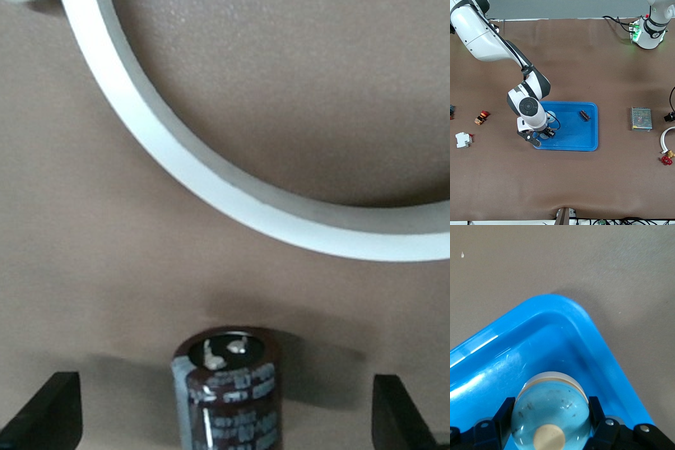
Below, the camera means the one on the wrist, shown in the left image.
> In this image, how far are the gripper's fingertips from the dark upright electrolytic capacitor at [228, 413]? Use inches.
1.4 in
